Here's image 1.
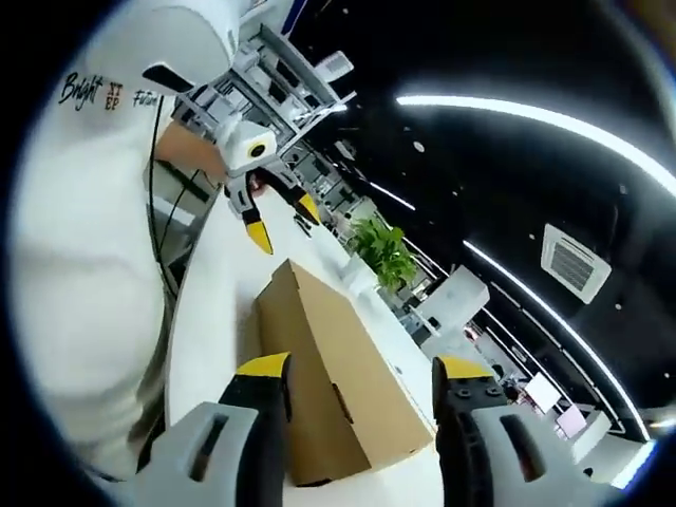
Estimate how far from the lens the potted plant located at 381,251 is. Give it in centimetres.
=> 89.2cm
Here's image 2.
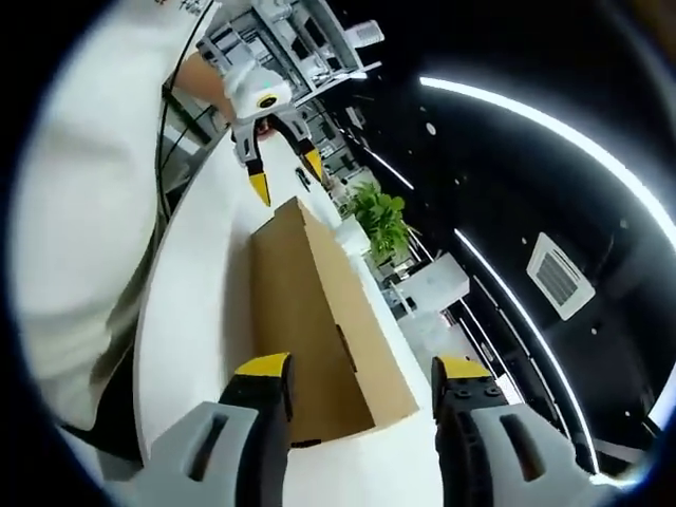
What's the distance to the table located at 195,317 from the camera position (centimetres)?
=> 14.4cm
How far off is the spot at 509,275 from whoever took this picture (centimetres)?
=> 319.3cm
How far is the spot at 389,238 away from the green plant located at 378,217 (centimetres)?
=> 10.3cm
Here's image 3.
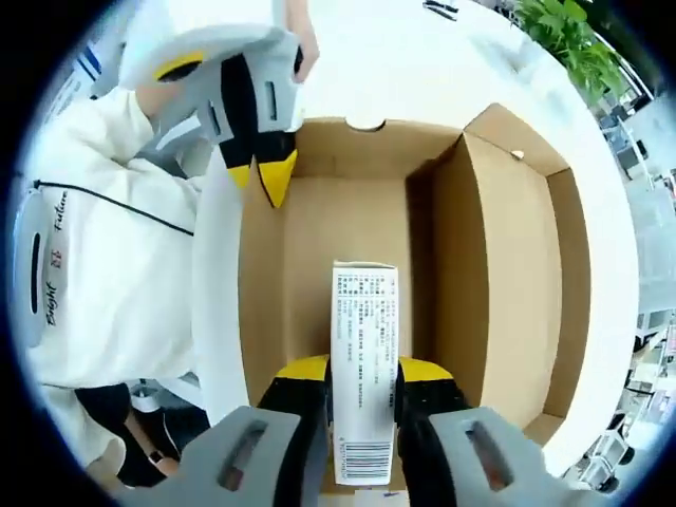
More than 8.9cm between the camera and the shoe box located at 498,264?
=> Yes
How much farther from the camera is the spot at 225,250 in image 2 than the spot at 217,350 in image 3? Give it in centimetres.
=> 4.1cm
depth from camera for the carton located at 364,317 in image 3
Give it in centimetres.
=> 8.7cm
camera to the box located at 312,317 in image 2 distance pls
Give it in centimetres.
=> 17.8cm
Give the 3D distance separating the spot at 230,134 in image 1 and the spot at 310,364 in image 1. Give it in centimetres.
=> 29.2cm
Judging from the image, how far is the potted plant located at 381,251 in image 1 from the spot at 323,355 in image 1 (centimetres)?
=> 72.1cm
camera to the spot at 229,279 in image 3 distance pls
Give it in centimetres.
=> 20.4cm
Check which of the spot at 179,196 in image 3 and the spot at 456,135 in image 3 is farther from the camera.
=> The spot at 179,196 in image 3
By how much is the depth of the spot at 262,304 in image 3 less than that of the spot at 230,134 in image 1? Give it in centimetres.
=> 7.7cm
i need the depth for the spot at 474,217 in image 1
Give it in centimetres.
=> 337.9cm
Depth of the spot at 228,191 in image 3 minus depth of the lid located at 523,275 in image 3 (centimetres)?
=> 7.8cm
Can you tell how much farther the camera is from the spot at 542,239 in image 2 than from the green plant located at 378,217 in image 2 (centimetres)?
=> 91.7cm
